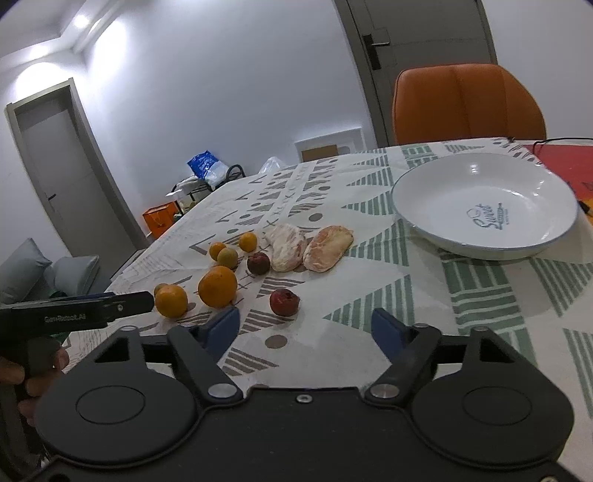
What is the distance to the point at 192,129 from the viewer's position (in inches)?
75.43

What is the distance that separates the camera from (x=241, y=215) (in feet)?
1.471

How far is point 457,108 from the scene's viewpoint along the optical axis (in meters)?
0.634

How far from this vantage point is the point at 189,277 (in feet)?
1.134

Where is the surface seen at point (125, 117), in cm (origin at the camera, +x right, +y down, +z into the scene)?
(-166.7, -118.2, 196.6)

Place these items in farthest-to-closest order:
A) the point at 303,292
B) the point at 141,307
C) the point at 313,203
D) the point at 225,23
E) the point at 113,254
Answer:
the point at 113,254, the point at 225,23, the point at 313,203, the point at 303,292, the point at 141,307

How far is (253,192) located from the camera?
53.9 centimetres

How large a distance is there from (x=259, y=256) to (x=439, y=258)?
0.186 m

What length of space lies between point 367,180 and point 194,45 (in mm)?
1928

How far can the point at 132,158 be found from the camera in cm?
223.0

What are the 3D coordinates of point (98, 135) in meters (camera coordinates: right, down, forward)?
(-2.032, -1.076, 2.000)

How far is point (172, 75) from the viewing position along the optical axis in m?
1.661

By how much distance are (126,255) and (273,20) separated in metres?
2.537

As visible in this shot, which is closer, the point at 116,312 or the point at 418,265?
the point at 116,312

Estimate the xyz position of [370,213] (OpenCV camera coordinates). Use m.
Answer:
(0.080, -0.038, 0.329)

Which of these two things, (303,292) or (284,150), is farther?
(284,150)

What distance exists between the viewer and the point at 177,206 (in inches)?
84.70

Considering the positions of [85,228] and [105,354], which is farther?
[85,228]

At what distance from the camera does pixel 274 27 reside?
52.61 inches

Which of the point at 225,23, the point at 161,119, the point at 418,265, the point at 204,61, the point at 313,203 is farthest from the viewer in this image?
the point at 161,119

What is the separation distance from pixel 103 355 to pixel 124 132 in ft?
9.256

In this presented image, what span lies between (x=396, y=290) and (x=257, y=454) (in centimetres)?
19.9

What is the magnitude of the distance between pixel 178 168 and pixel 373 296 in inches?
93.03
